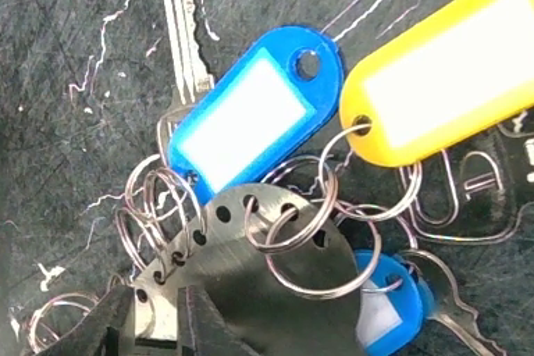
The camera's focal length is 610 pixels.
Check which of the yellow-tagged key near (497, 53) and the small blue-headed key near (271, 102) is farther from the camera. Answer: small blue-headed key
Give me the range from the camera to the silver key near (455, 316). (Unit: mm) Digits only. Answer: 118
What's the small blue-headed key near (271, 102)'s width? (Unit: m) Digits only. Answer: 0.022
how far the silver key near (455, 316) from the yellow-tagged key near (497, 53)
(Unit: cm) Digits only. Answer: 5.0
